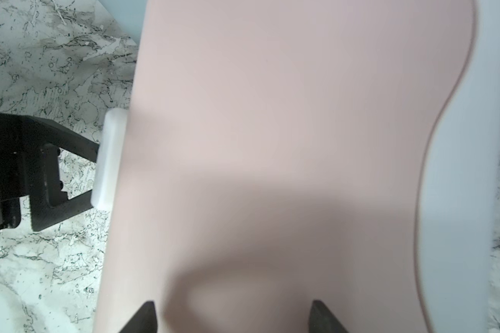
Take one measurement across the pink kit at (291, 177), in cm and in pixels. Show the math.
Actual size ≈ 14.4 cm
Edges: (121, 164), (494, 193)
Size in the image = √((494 - 121)² + (193 - 164)²) = 374 px
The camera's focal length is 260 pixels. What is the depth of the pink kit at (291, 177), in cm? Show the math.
Distance = focal length · actual size / size in the image = 260 · 14.4 / 374 = 10.0 cm
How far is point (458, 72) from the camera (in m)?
0.098
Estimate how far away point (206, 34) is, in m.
0.110
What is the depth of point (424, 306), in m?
0.094
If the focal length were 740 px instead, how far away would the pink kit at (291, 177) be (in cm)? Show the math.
Distance = focal length · actual size / size in the image = 740 · 14.4 / 374 = 28.5 cm
